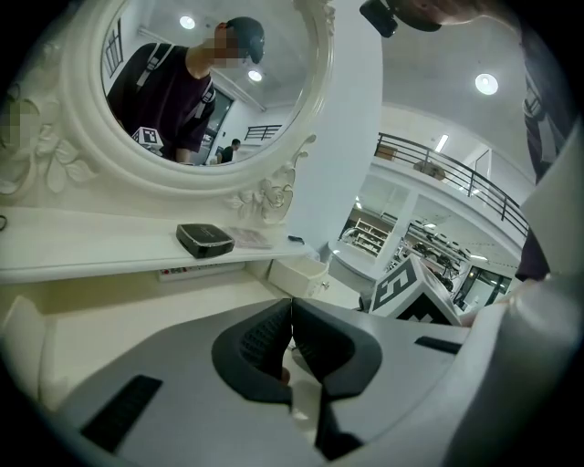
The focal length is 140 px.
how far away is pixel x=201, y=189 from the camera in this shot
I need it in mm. 209 millimetres or so.
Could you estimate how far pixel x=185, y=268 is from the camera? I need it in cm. It's about 21.5 centimetres away.
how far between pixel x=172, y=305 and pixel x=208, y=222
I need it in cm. About 16.6 centimetres.
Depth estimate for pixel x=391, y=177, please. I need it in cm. Depth: 288.7 centimetres.
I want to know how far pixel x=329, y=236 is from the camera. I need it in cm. About 129.3 centimetres.
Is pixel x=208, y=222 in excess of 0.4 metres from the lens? No.
